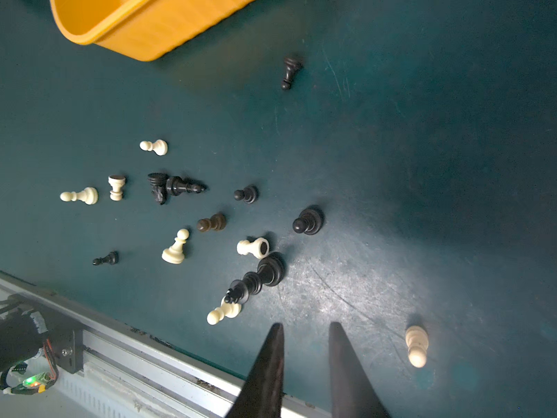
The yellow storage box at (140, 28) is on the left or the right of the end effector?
Left
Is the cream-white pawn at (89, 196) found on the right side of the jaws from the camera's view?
No
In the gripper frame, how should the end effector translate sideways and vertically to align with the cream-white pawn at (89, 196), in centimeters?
Left 28.0 cm / down 4.1 cm
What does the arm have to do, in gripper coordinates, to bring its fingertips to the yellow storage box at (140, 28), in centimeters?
Left 14.1 cm / up 12.5 cm / forward 18.3 cm
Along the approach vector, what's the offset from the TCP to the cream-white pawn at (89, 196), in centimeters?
21.7 cm
